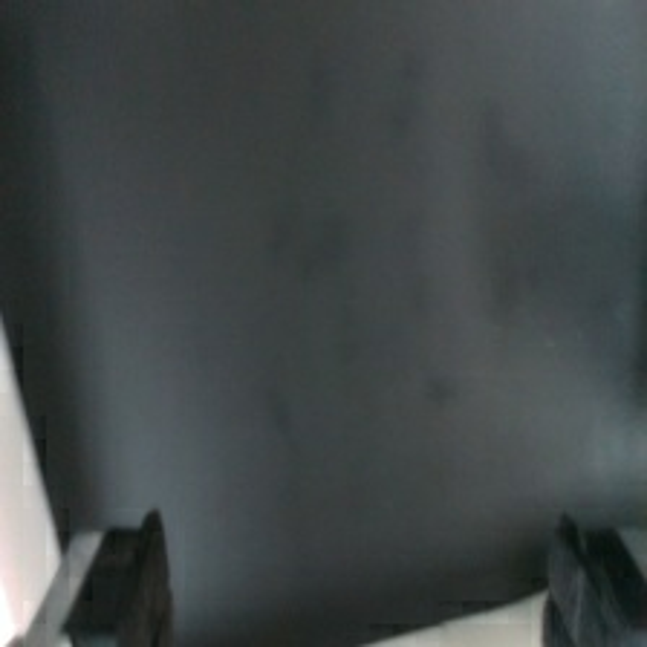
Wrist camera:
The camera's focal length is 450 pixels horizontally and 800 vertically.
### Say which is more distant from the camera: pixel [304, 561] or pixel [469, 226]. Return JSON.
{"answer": "pixel [304, 561]"}

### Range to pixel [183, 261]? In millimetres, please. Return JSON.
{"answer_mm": 161}

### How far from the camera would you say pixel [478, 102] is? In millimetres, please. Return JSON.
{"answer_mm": 155}

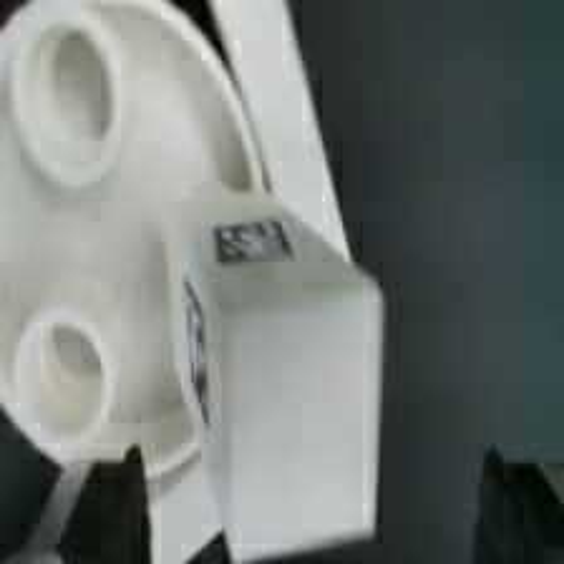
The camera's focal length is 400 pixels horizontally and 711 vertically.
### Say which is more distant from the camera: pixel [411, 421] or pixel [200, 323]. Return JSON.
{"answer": "pixel [411, 421]"}

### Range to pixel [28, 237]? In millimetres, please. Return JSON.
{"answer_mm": 147}

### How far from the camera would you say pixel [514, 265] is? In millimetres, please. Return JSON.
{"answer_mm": 207}

